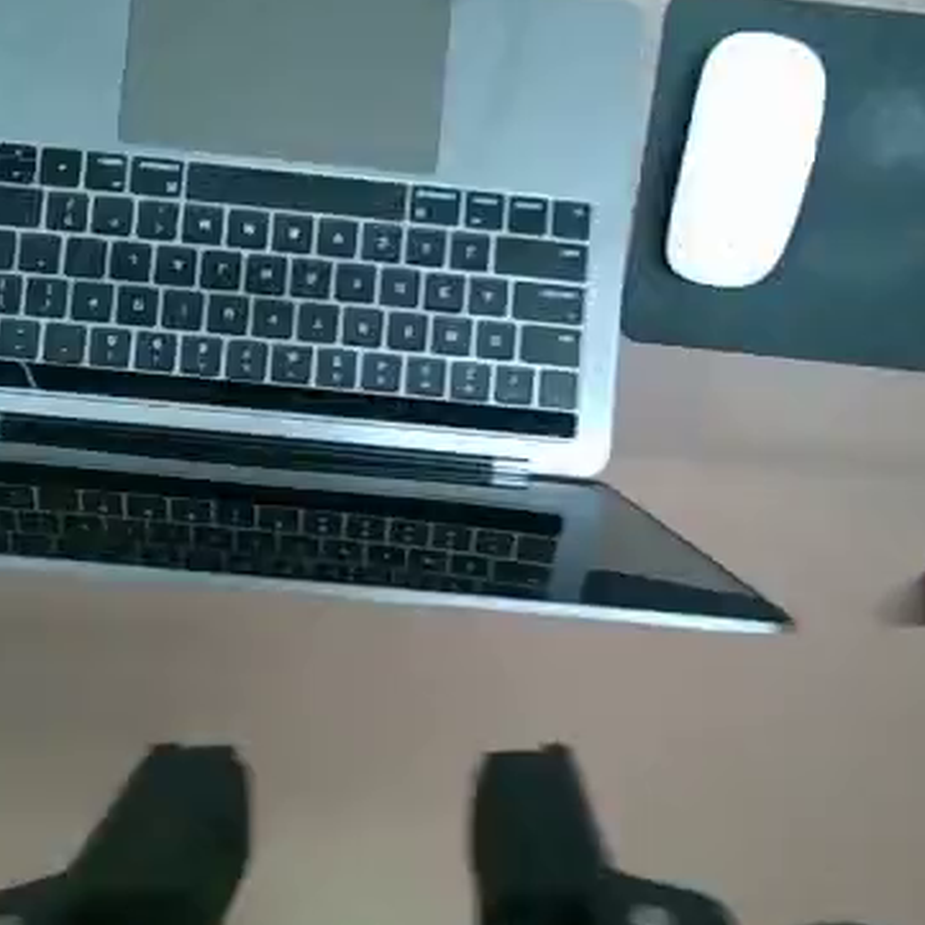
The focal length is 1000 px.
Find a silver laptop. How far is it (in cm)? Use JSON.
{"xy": [229, 193], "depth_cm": 41.6}
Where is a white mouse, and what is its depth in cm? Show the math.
Position in the image: (759, 103)
Edge pixels: (721, 285), (775, 35)
Apparent span = √((775 − 721)² + (285 − 35)²) = 256 px
Real span ≈ 11.2 cm
Depth = focal length × real span ÷ apparent span = 1000 × 11.2 ÷ 256 = 43.8 cm
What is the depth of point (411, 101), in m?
0.421
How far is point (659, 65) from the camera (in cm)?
45.8
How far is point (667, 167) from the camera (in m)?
0.472
